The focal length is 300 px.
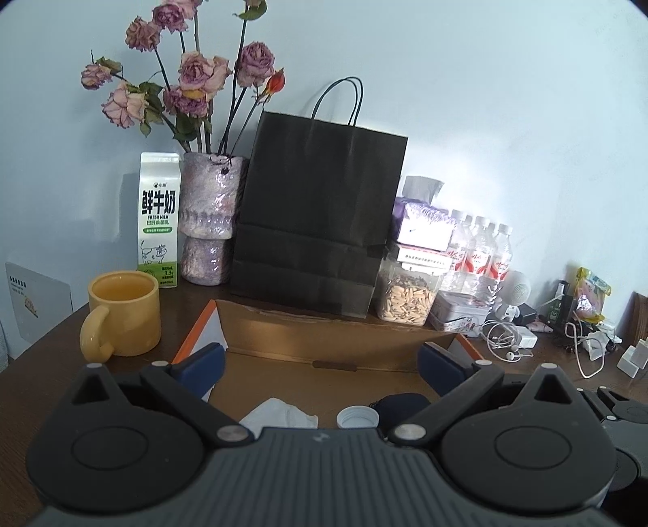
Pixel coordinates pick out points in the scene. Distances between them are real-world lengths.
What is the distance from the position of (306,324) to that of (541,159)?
67.2 centimetres

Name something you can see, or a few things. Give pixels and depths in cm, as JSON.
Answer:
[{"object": "milk carton", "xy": [159, 221], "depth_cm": 44.5}, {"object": "yellow mug", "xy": [124, 314], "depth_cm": 28.2}, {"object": "black paper bag", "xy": [318, 211], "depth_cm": 49.9}]

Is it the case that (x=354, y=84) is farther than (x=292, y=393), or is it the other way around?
(x=354, y=84)

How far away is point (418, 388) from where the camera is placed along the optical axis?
0.364 metres

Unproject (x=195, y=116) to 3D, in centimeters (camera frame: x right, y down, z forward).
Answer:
(-19.8, -24.0, 39.7)

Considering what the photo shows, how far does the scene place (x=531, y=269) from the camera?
2.098ft

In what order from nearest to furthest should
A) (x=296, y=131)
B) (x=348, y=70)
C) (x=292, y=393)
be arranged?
(x=292, y=393)
(x=296, y=131)
(x=348, y=70)

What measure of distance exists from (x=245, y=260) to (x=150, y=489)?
500mm

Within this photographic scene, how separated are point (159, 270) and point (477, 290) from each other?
64.6 cm

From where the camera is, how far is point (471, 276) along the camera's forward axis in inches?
23.36

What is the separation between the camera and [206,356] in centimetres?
11.3

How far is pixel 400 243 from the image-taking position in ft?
1.599

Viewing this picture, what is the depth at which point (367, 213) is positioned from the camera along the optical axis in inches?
19.41

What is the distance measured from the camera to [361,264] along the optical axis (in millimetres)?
517

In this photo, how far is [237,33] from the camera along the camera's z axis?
472 mm

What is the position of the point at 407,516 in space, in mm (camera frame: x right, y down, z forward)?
(14, 40, 35)

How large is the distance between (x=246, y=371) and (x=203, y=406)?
0.290 meters

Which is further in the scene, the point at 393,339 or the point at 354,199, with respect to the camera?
the point at 354,199
